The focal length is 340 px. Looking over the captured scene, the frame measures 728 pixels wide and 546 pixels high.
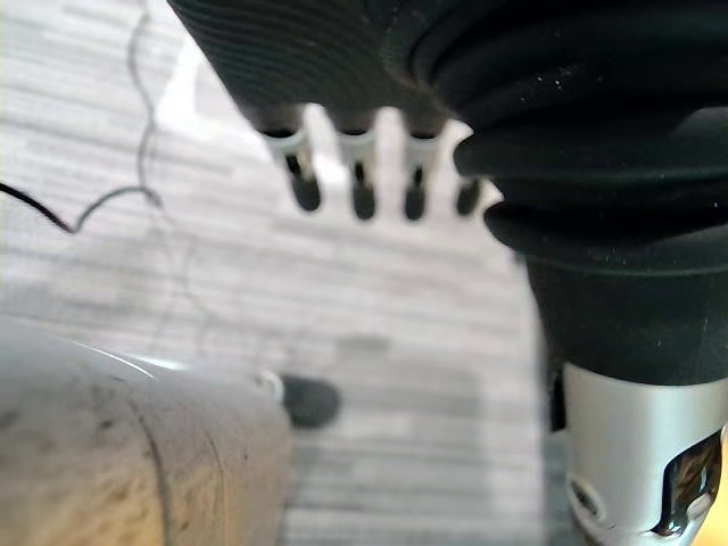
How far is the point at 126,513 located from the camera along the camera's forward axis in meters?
0.108

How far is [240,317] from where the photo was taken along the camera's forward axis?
1.616 feet

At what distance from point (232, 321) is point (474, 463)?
0.400 metres

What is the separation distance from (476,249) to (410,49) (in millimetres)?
597

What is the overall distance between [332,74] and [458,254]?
22.01 inches

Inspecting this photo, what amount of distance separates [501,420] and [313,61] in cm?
55.4

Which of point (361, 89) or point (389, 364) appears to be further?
point (389, 364)

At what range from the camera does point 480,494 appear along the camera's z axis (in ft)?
1.572

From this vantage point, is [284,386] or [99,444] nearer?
[99,444]

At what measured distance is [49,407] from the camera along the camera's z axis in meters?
0.102

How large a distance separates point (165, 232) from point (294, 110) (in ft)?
1.608

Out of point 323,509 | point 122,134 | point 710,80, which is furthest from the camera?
point 122,134

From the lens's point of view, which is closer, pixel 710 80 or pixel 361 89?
pixel 710 80

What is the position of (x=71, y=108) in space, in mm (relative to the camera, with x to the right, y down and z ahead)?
(-480, -280, 542)

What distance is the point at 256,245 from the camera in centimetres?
53.7

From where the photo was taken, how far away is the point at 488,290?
1.987ft

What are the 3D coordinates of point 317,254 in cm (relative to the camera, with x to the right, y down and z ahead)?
(-9.0, -4.9, 55.5)

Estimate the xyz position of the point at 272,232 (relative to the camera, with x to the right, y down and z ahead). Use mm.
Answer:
(-162, -83, 550)

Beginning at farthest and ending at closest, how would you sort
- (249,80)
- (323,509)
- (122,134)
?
(122,134)
(323,509)
(249,80)

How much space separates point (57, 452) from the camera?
9.3cm

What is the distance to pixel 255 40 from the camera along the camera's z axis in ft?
0.254

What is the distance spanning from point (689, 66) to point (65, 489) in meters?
0.154

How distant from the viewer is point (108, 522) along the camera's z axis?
0.101 metres
